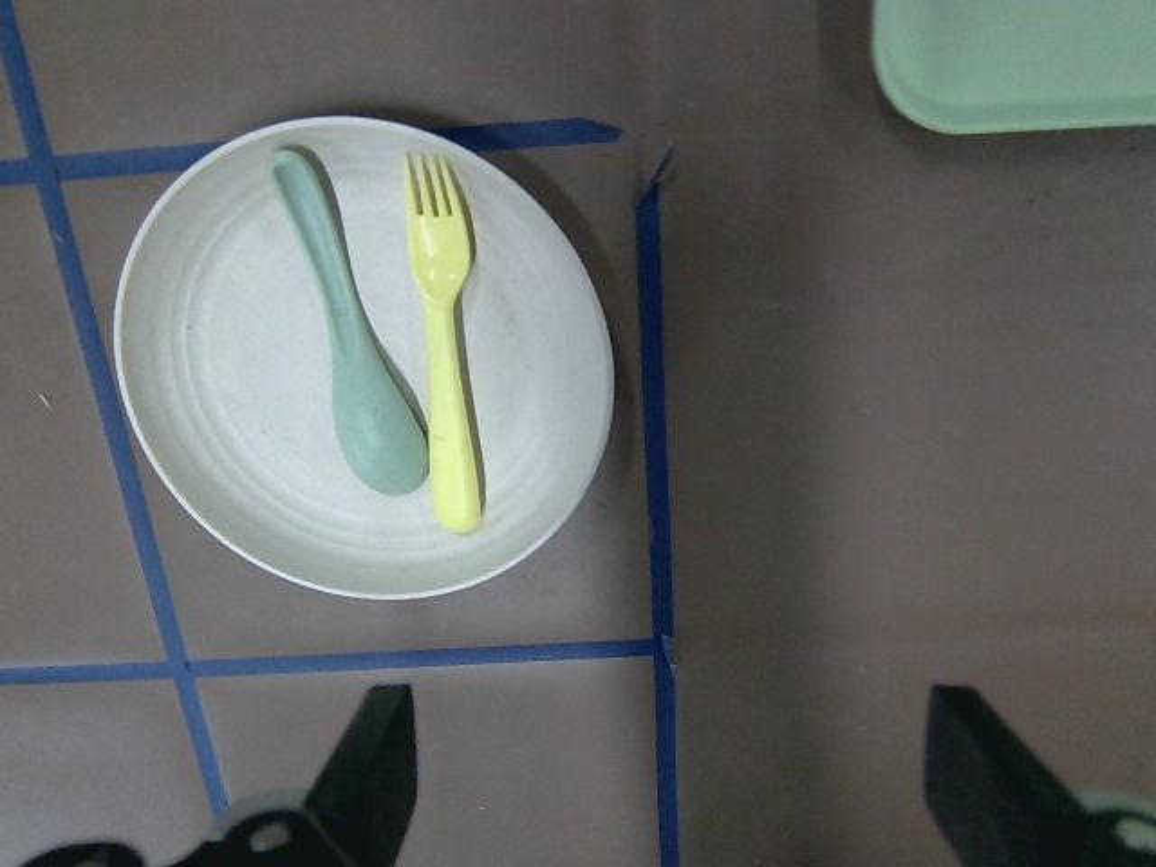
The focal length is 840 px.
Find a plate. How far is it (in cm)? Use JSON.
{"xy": [219, 342], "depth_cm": 33.7}
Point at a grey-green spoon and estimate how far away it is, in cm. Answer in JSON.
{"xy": [380, 432], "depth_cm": 35.0}
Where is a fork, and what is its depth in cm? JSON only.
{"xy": [439, 242], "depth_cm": 31.7}
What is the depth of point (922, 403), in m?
0.353
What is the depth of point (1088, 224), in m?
0.329
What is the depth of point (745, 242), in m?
0.330
